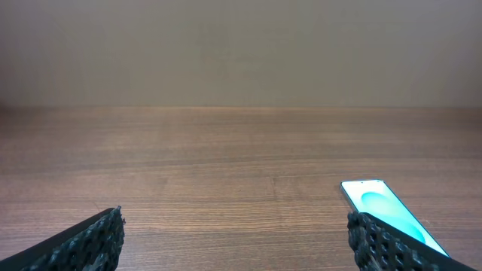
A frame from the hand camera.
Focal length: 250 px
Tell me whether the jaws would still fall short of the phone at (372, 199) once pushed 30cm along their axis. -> no
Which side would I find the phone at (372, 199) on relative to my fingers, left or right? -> I'm going with right.
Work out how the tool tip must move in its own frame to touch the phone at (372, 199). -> Move 18.4cm to the right, 15.6cm down and 19.6cm forward.
